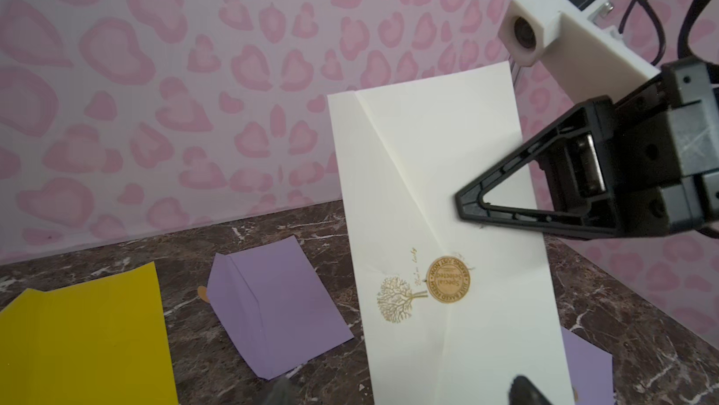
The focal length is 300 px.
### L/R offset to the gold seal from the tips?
right by 0.028 metres

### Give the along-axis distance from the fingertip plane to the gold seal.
~0.075 metres

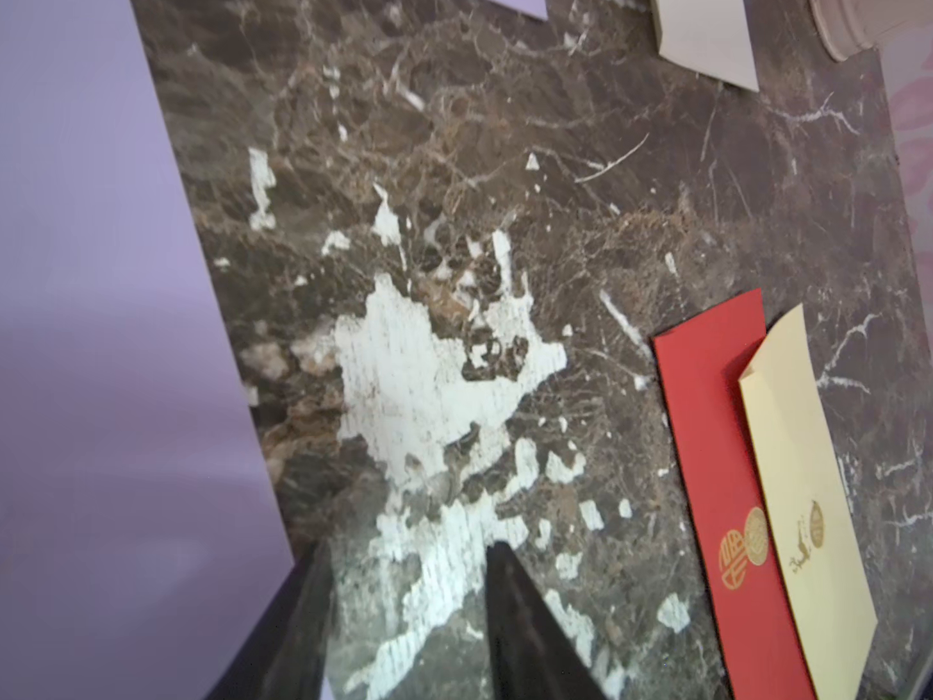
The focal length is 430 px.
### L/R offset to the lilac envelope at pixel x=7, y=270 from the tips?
left by 0.080 metres

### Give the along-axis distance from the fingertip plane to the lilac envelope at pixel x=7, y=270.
~0.019 metres

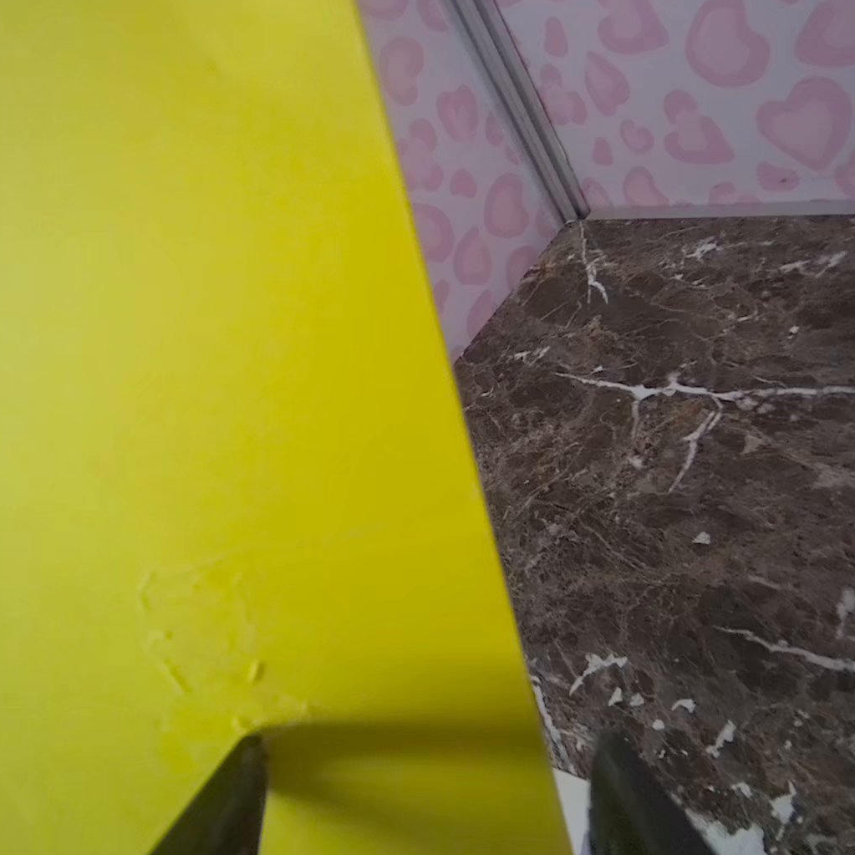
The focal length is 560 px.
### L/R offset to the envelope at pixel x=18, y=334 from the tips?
left by 0.048 metres

